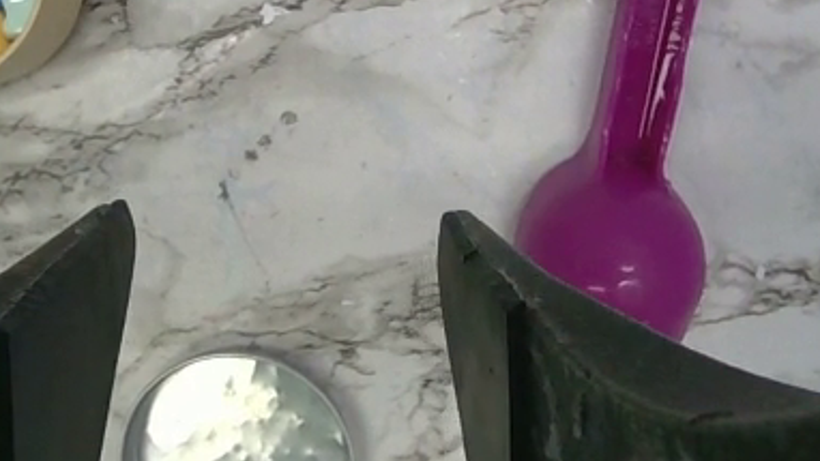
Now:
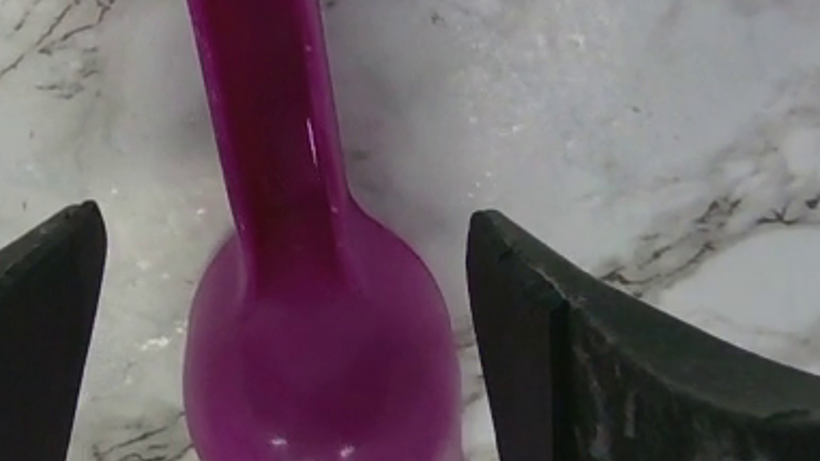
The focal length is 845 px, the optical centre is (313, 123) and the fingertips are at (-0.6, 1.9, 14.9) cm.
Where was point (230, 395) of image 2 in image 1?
[561, 235]
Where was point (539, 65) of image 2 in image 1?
[792, 114]
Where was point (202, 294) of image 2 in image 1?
[547, 181]
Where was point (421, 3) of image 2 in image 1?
[733, 54]
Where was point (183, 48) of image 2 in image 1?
[583, 36]
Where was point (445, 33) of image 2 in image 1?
[741, 76]
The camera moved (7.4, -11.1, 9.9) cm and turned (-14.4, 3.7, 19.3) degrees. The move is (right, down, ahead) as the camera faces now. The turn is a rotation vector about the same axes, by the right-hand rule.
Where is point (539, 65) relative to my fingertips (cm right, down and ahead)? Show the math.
Same point in image 1: (792, 114)
Lens distortion: small
Without the rotation = (792, 114) rotated by (14.4, -3.7, -19.3) degrees = (682, -252)
Disparity in y = -252 - 65 = -317 px
Pixels from centre = -252 - 123 = -375 px
Depth = (focal length * move down - pixels from centre * move ahead) / disparity = (845 * (-11.1) - (-375) * 9.9) / (-317) = (-9379.5 - (-3712.5)) / (-317) = -5667 / (-317) = 17.9 cm
Right of the camera = (x - centre x) * depth / focal length = (539 - 313) * 17.9 / 845 = 4.8 cm
Down from the camera = (y - centre y) * depth / focal length = (65 - 123) * 17.9 / 845 = -1.2 cm
Offset = (right, down, depth) - fingertips = (4.8, -1.2, 17.9) - (-0.6, 1.9, 14.9) = (5.4, -3.1, 3.0) cm
Would closing now pinch that exact spot? no
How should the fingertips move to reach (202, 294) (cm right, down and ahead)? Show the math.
Same point in image 1: (547, 181)
Lens distortion: small
Without the rotation = (547, 181) rotated by (14.4, -3.7, -19.3) degrees = (465, -102)
Disparity in y = -102 - 294 = -396 px
Pixels from centre = -102 - 123 = -225 px
Depth = (focal length * move down - pixels from centre * move ahead) / disparity = (845 * (-11.1) - (-225) * 9.9) / (-396) = (-9379.5 - (-2227.5)) / (-396) = -7152 / (-396) = 18.1 cm
Right of the camera = (x - centre x) * depth / focal length = (202 - 313) * 18.1 / 845 = -2.4 cm
Down from the camera = (y - centre y) * depth / focal length = (294 - 123) * 18.1 / 845 = 3.7 cm
Offset = (right, down, depth) - fingertips = (-2.4, 3.7, 18.1) - (-0.6, 1.9, 14.9) = (-1.8, 1.8, 3.2) cm
Would closing now pinch that exact spot? no
